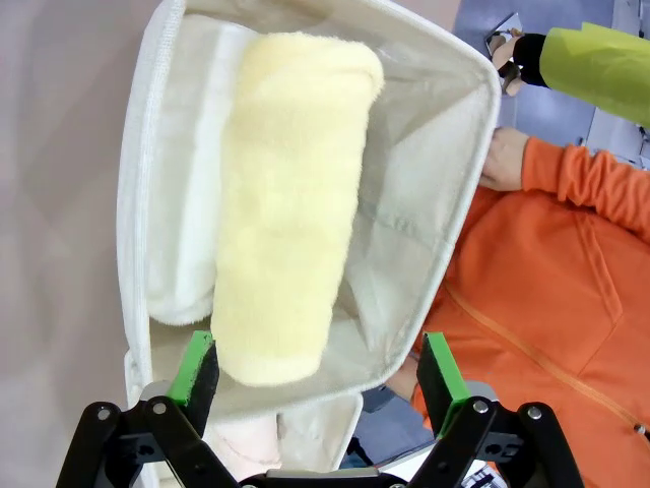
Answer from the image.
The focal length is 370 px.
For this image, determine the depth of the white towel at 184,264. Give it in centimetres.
21.5 centimetres
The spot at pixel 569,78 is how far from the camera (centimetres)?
110.3 centimetres
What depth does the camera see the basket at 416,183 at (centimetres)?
28.6 centimetres
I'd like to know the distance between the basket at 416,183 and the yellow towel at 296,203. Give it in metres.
0.139 metres
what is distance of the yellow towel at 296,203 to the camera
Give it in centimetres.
18.3 centimetres
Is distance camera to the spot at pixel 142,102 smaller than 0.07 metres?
No
